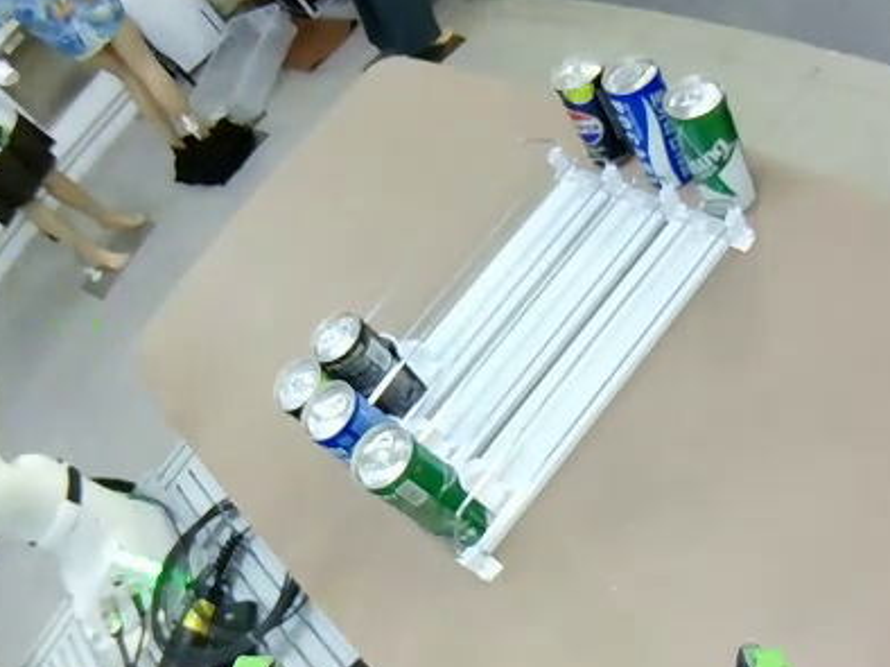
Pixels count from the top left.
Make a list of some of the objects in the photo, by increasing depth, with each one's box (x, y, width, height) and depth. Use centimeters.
green soda can: [352, 421, 140, 126]; 57.8 cm
blue soda can: [303, 380, 86, 84]; 61.8 cm
green soda can: [664, 77, 93, 133]; 64.9 cm
black soda can: [312, 312, 115, 104]; 67.6 cm
blue soda can: [603, 59, 88, 129]; 68.0 cm
black soda can: [551, 57, 81, 108]; 73.5 cm
white metal rail rack: [402, 147, 352, 434]; 75.0 cm
clear plastic bin: [192, 7, 104, 117]; 304.1 cm

